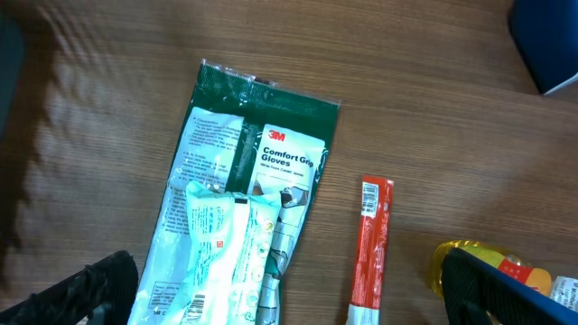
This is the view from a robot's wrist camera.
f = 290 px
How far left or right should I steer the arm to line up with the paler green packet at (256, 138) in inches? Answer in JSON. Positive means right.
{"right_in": -1.2}

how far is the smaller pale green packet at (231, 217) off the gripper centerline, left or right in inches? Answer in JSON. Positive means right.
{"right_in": -1.8}

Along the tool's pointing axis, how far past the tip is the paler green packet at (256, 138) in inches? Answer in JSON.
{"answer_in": 7.2}

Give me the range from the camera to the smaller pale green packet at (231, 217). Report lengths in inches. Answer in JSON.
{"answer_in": 9.3}

